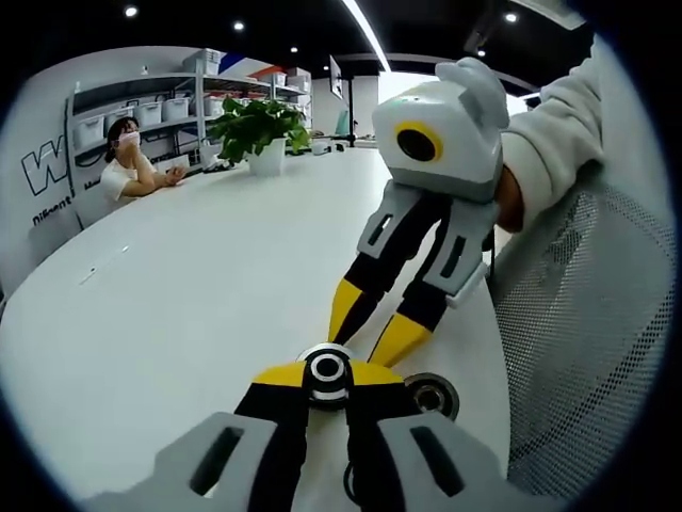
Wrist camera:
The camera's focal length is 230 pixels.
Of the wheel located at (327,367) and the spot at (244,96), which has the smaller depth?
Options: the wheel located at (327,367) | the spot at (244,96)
the wheel located at (327,367)
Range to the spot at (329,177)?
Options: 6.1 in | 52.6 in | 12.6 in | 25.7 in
25.7 in
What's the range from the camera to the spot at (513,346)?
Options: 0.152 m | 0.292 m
0.152 m
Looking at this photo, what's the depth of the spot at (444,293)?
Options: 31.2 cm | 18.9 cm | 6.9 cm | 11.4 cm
11.4 cm
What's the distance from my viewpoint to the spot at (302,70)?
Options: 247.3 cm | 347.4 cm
347.4 cm
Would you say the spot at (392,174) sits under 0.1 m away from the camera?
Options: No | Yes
No
